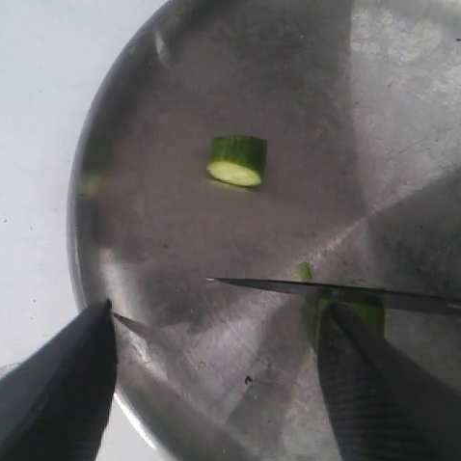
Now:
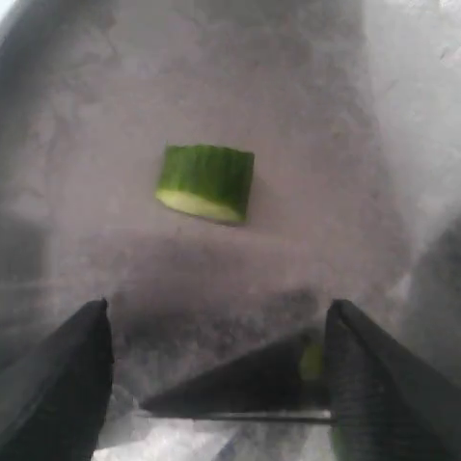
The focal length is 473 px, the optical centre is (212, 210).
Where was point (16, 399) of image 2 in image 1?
on the gripper
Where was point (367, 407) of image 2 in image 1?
on the gripper
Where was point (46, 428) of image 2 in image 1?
on the gripper
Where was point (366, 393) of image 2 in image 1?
on the gripper
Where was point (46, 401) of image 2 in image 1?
on the gripper
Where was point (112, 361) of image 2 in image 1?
on the gripper
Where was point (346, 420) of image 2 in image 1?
on the gripper
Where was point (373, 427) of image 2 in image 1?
on the gripper
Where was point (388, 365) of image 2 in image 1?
on the gripper
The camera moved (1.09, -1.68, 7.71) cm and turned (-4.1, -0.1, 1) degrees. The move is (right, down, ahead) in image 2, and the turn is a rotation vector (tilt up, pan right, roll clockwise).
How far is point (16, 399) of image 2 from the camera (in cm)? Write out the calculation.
In image 1: it moves with the camera, so can't triangulate
Depth ≈ 7.5 cm
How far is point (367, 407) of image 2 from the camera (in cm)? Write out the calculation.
In image 1: it moves with the camera, so can't triangulate
Depth ≈ 9.2 cm
